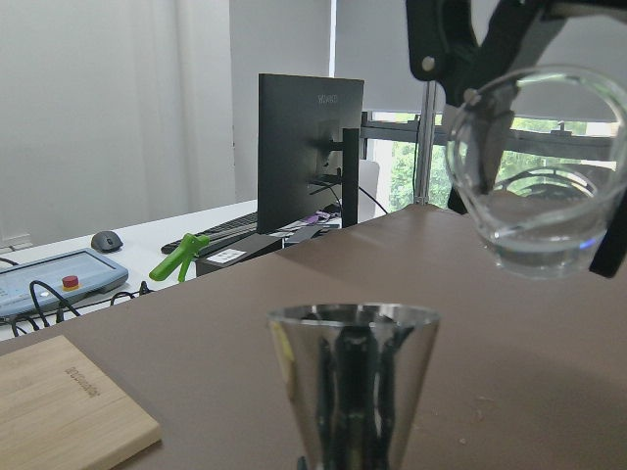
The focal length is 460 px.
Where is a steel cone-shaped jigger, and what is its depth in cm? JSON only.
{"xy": [354, 361], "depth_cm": 13.5}
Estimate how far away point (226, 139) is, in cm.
238.2
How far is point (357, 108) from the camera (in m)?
1.263
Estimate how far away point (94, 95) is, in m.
2.470
